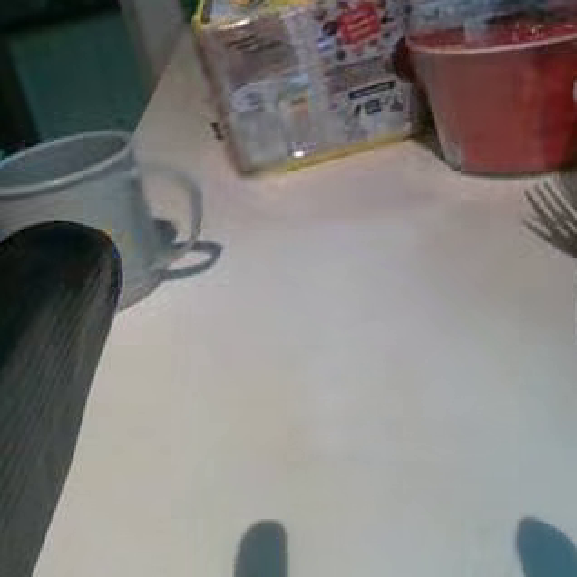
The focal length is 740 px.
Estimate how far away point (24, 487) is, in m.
0.072
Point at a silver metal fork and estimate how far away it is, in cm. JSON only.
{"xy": [559, 222], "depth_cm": 36.7}
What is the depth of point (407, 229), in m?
0.396
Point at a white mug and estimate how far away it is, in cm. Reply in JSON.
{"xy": [82, 176], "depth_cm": 35.2}
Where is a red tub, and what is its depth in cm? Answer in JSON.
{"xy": [498, 80], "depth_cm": 40.0}
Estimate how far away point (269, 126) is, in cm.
50.6
